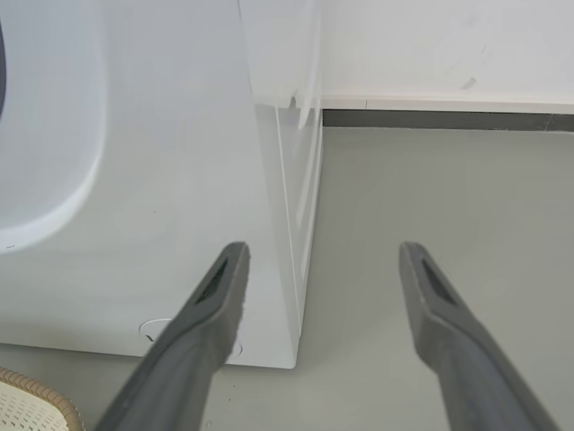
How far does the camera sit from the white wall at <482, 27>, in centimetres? About 70.2 cm
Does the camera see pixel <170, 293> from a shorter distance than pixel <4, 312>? Yes
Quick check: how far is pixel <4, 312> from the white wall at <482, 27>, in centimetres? About 87.5 cm
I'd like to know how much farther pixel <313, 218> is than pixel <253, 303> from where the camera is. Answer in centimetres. About 29.7 cm
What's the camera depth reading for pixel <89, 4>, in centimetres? About 18.6 cm
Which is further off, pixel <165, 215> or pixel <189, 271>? Pixel <189, 271>
